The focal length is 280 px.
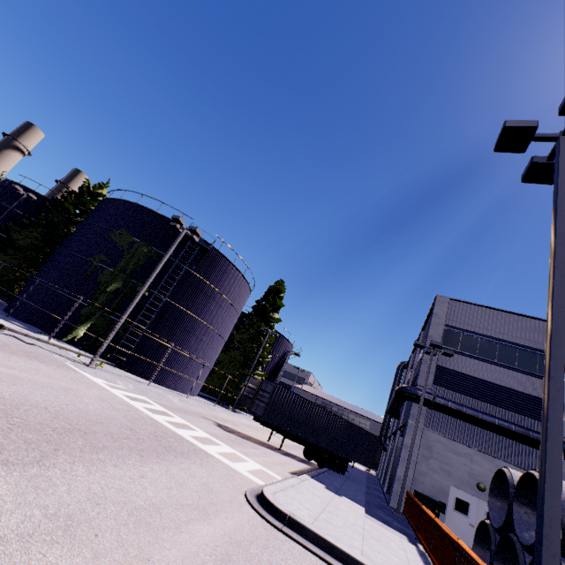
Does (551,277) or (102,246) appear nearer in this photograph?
(551,277)

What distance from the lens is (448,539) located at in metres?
7.99

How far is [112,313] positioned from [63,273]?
215 inches

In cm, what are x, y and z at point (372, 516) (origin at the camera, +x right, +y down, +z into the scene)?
(387, 1003, 1209)

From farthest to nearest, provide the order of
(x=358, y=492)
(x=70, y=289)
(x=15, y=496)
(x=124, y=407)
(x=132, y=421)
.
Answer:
(x=70, y=289) > (x=358, y=492) > (x=124, y=407) > (x=132, y=421) > (x=15, y=496)

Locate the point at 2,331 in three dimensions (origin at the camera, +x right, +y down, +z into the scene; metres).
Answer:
(-13.88, 2.43, 13.98)

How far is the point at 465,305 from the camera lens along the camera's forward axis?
72.5ft

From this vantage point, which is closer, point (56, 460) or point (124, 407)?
point (56, 460)

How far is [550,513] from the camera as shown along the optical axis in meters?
3.51

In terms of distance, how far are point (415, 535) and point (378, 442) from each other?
1050 centimetres

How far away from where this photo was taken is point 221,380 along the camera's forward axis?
110 feet

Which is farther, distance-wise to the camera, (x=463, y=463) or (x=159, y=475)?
(x=463, y=463)

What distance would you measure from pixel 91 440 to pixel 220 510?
3.33 metres

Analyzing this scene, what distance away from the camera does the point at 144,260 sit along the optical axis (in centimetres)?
2277

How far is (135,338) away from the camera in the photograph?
21.5 m

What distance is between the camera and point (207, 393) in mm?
37312

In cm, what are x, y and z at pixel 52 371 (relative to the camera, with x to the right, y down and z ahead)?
(-903, 348, 1109)

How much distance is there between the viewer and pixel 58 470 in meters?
4.66

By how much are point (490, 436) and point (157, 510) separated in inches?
816

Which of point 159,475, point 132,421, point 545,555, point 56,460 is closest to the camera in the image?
point 545,555

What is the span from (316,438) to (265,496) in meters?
13.9

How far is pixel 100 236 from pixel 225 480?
887 inches

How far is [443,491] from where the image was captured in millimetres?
17000
